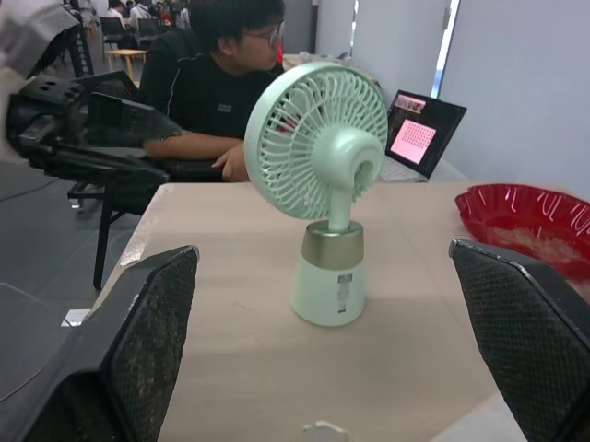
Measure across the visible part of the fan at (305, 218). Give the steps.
True size ≈ 24.1 cm
Endpoints: (293, 308), (326, 63)
Size in pixels = sqrt((326 - 293)^2 + (308 - 63)^2) = 247 px
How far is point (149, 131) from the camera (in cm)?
30.8
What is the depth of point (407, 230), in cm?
54.0
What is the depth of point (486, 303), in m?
0.084
